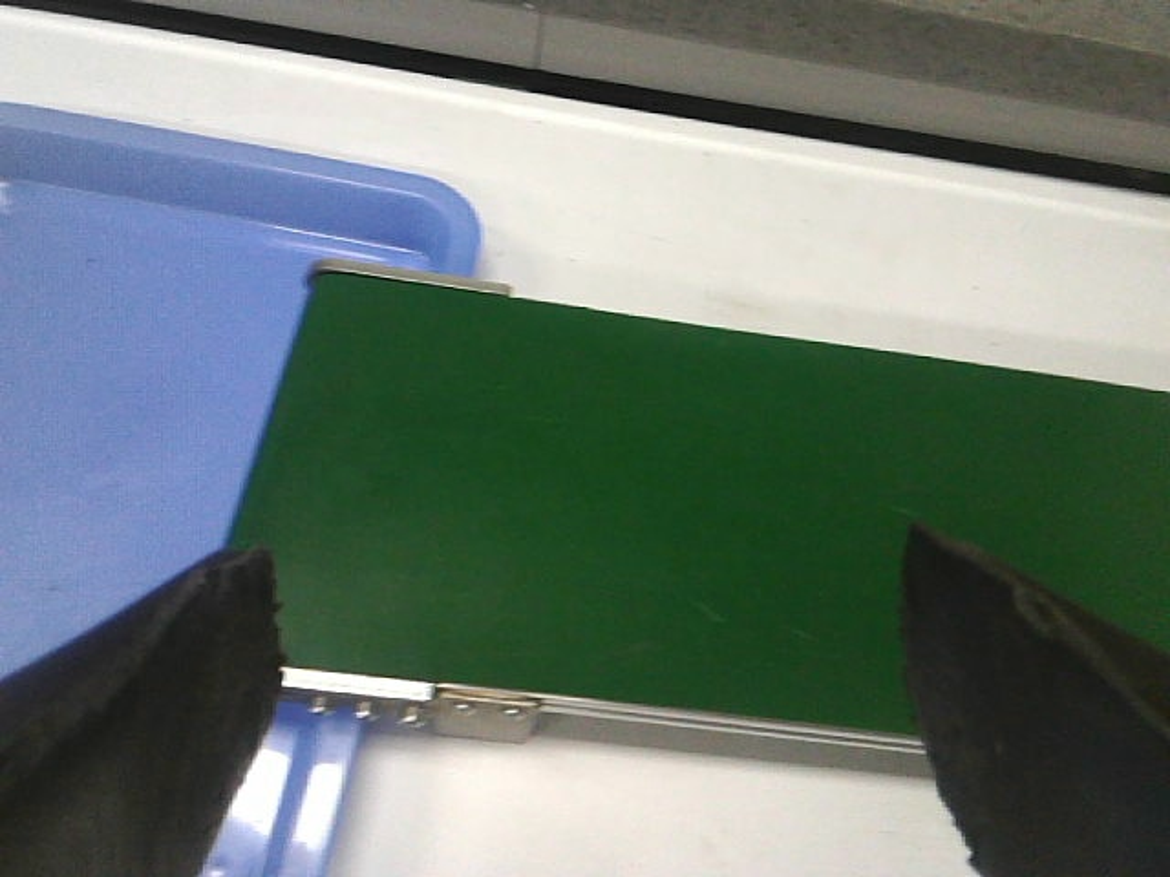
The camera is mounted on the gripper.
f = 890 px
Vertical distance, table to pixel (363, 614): 6.3 cm
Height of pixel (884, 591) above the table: 6.2 cm
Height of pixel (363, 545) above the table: 6.3 cm
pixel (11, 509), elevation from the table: 0.0 cm
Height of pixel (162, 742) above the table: 26.3 cm
